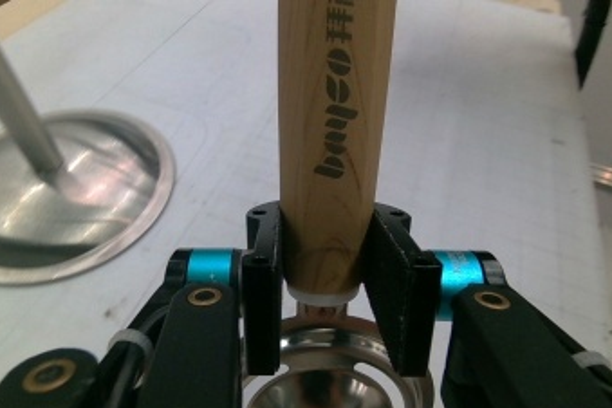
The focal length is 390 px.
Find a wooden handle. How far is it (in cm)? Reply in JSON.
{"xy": [336, 31], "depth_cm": 7.4}
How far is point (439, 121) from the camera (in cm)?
31.9
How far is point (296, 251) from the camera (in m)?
0.088
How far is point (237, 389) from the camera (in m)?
0.051
